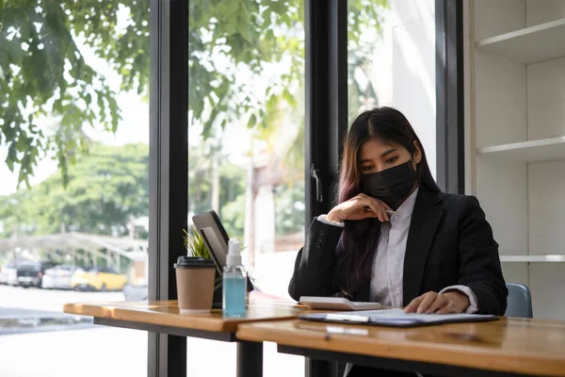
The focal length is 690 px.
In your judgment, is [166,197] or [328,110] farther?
[328,110]

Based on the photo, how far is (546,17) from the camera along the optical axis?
3.39 m

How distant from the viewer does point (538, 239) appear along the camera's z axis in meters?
3.32

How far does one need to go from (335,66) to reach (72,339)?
1.48m

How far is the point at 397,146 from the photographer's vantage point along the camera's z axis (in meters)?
2.08

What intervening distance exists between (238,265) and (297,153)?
1.53 metres

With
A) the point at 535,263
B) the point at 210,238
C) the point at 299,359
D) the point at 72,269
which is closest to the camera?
the point at 210,238

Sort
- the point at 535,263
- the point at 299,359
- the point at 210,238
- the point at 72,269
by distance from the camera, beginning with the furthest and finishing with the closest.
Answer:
the point at 535,263 → the point at 299,359 → the point at 72,269 → the point at 210,238

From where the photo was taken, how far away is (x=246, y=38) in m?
2.66

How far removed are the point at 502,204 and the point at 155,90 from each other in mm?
1806

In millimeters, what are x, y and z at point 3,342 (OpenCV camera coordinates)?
(-789, 435, 1943)

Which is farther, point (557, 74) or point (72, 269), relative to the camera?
point (557, 74)

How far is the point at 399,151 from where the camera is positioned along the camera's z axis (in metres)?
2.07

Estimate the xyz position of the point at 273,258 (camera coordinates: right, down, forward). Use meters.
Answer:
(-0.04, 0.30, 2.93)

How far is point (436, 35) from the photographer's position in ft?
11.4

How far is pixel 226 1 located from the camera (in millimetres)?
2576

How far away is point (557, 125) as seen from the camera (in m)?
3.29

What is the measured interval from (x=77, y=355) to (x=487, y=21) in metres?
2.47

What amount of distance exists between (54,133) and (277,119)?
104cm

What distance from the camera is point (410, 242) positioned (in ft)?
6.63

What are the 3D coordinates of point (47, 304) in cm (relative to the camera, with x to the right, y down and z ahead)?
(-71, 35, 207)

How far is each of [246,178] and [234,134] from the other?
0.45 m

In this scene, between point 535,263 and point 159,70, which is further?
point 535,263
